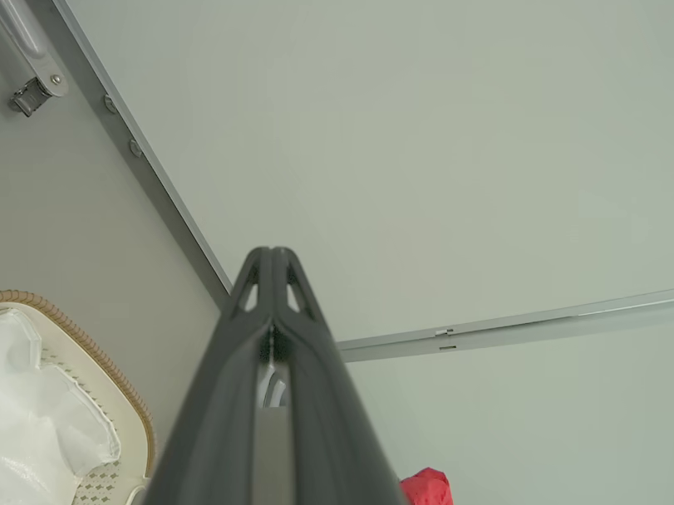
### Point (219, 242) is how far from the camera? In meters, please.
About 0.806 m.

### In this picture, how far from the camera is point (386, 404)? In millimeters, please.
About 1089 mm.

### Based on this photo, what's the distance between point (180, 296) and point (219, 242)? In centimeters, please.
About 13.9 cm.

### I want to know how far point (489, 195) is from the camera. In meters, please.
About 0.717 m.

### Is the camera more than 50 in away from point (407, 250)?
No.

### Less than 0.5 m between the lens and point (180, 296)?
No.

